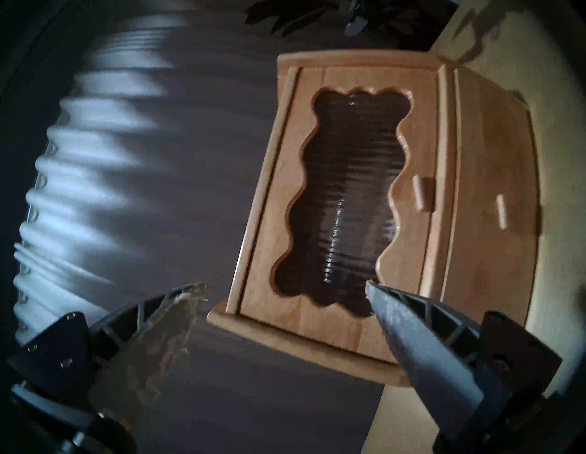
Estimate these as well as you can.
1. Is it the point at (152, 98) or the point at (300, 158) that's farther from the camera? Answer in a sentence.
The point at (152, 98) is more distant.
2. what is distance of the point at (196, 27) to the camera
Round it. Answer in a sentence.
The point at (196, 27) sits about 124 cm away.
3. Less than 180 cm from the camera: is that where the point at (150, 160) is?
Yep.
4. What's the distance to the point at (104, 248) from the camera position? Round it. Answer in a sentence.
It's 110 cm away.
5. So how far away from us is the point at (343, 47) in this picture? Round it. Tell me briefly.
Roughly 119 cm.
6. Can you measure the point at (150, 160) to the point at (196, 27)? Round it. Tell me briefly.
98 cm
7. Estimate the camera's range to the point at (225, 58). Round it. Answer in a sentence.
Its depth is about 119 cm.
